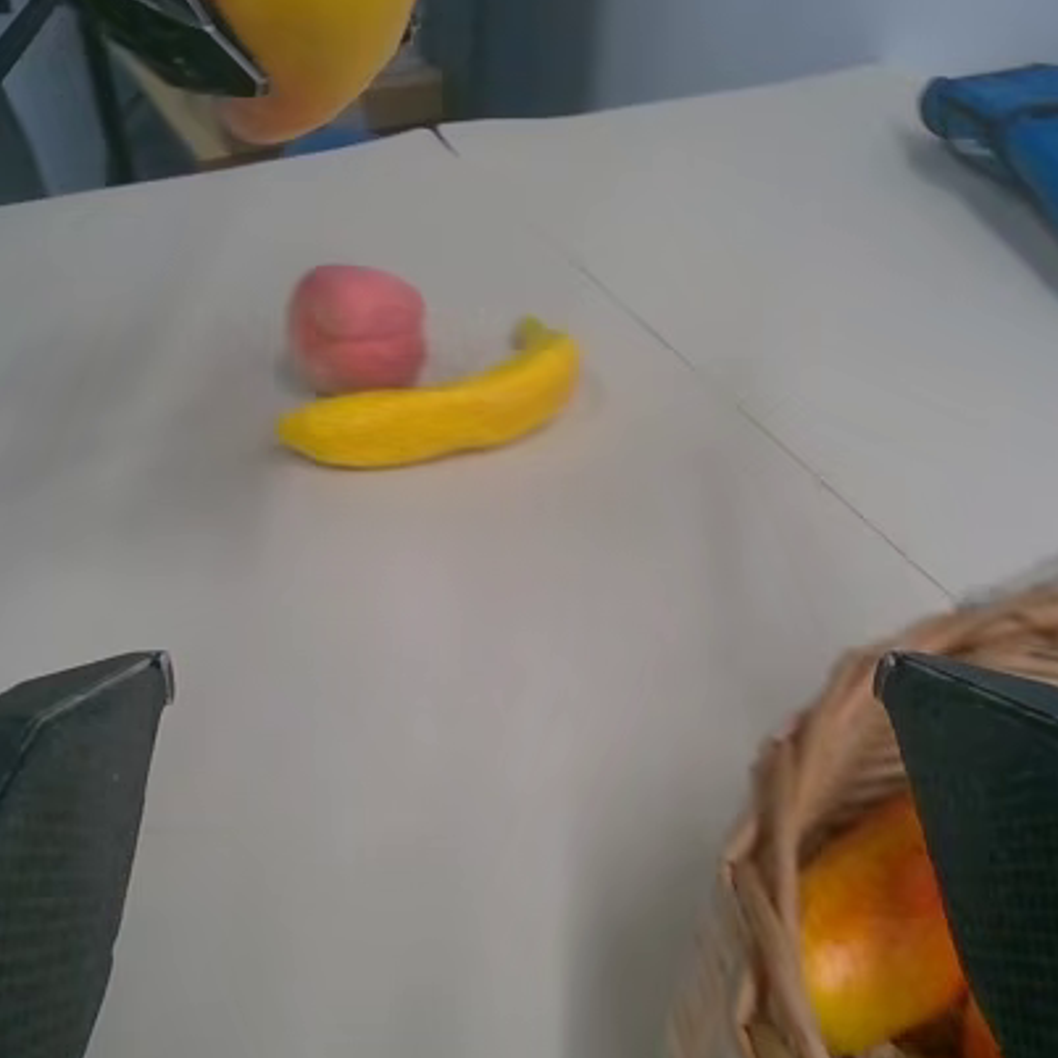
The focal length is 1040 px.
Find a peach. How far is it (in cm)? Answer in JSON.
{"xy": [359, 319], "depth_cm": 43.2}
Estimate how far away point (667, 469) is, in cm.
44.0
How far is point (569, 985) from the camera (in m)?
0.274
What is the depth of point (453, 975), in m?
0.276
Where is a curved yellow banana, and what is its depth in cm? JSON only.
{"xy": [417, 425], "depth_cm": 42.2}
